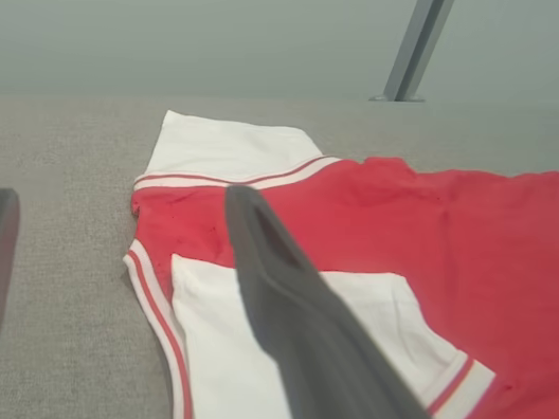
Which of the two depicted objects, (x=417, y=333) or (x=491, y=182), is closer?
(x=417, y=333)

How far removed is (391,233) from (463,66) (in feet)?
2.326

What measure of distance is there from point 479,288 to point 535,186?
0.525 feet

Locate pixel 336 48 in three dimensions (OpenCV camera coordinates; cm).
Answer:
(8.7, -25.4, 85.1)

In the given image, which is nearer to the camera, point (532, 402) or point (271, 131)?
point (532, 402)

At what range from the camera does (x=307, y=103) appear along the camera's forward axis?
1.724 feet

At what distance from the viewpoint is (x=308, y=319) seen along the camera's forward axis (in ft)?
0.260

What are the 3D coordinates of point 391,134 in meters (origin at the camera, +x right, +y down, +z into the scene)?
(0.094, -0.066, 0.492)

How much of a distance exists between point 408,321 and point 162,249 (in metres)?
0.129

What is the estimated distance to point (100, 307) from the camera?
10.03 inches

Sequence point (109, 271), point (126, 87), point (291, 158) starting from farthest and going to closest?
point (126, 87) → point (291, 158) → point (109, 271)

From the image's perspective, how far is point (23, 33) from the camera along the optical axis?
25.38 inches

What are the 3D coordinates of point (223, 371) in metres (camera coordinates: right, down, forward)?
(-0.025, 0.072, 0.239)

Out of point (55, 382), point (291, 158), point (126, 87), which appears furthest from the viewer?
point (126, 87)

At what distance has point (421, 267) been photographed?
341mm

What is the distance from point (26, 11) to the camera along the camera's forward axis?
24.78 inches

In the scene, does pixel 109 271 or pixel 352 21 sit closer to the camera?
pixel 109 271

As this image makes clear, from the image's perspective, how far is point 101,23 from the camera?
0.680 m

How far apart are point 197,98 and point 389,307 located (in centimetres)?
27.2

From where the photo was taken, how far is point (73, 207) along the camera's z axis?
30.6cm

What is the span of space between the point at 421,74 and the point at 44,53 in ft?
2.022

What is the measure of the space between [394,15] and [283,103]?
432 millimetres

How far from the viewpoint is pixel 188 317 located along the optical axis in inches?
9.91
